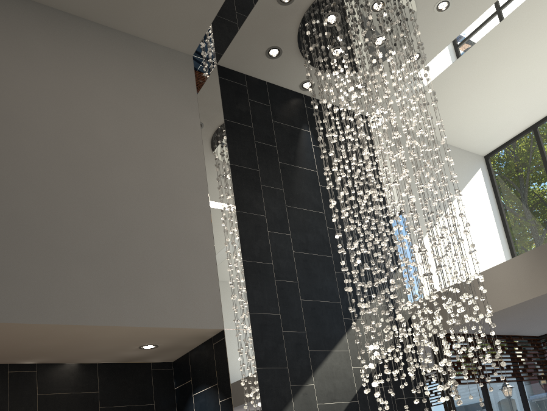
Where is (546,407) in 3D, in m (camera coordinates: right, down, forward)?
(3.91, 2.83, 6.99)

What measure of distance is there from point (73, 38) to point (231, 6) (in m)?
1.57

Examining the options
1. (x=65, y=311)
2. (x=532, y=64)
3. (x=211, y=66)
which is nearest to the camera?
(x=65, y=311)

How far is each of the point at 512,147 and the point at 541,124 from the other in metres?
0.52

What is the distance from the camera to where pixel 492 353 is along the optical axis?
21.9 ft

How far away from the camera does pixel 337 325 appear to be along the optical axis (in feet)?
18.4

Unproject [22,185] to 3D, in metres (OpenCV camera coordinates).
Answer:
(-2.06, -0.14, 4.50)

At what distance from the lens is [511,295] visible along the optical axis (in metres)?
5.59

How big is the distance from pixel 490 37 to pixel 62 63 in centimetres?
474

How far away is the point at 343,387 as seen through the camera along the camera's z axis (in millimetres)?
5252

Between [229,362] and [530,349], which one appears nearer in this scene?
[229,362]

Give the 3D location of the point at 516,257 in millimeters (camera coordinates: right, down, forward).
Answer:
(2634, 554, 5641)

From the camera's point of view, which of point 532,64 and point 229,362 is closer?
point 229,362

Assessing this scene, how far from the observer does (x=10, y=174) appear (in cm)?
449

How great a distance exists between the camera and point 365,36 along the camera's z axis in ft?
20.4

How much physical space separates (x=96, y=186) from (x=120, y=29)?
1869 millimetres

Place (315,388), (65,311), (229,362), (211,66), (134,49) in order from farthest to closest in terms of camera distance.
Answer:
(211,66)
(134,49)
(315,388)
(229,362)
(65,311)

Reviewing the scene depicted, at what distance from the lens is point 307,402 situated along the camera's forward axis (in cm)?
493

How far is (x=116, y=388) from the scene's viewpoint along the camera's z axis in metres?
5.29

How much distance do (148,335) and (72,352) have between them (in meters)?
0.80

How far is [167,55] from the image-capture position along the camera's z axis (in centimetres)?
610

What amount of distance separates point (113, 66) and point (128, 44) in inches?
14.8

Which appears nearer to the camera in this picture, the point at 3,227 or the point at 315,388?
the point at 3,227
